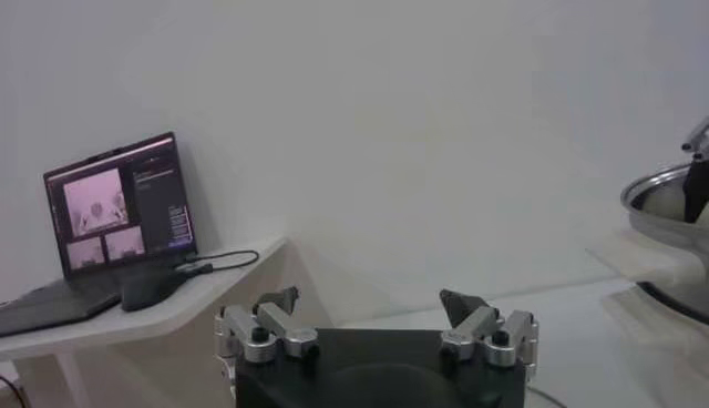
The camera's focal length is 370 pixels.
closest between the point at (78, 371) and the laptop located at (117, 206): The laptop located at (117, 206).
